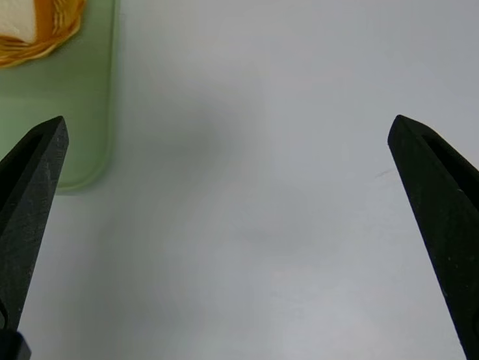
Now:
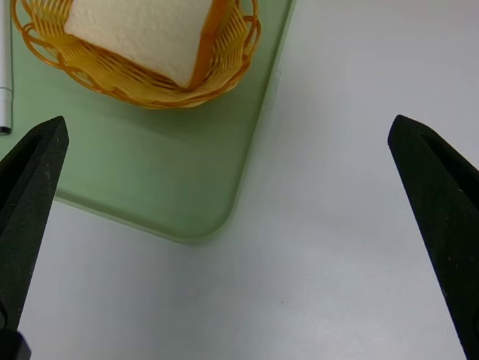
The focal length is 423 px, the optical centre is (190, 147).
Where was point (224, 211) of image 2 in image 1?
[103, 152]
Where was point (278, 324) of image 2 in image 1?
[176, 239]
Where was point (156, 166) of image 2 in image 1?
[30, 128]
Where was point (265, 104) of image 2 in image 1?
[118, 46]
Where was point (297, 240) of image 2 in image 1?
[174, 159]
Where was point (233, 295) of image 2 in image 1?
[130, 226]
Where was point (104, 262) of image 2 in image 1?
hidden
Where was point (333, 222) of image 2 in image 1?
[202, 134]
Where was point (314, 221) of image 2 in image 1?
[185, 138]
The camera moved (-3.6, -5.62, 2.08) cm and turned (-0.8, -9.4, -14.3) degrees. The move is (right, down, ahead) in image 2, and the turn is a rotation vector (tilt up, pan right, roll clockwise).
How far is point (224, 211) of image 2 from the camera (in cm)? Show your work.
In image 1: (103, 152)
Lens distortion: small
Without the rotation = (103, 152) rotated by (0.8, 9.4, 14.3) degrees = (175, 133)
Parallax in y = 133 - 211 = -78 px
Pixels from centre = 133 - 147 = -14 px
Depth = (focal length * move down - pixels from centre * move ahead) / parallax = (423 * (-5.62) - (-14) * 2.08) / (-78) = (-2377.26 - (-29.12)) / (-78) = -2348.14 / (-78) = 30.1 cm
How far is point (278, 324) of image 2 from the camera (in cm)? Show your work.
In image 1: (176, 239)
Lens distortion: small
Without the rotation = (176, 239) rotated by (0.8, 9.4, 14.3) degrees = (223, 236)
Parallax in y = 236 - 324 = -88 px
Pixels from centre = 236 - 147 = 89 px
Depth = (focal length * move down - pixels from centre * move ahead) / parallax = (423 * (-5.62) - 89 * 2.08) / (-88) = (-2377.26 - 185.12) / (-88) = -2562.38 / (-88) = 29.1 cm
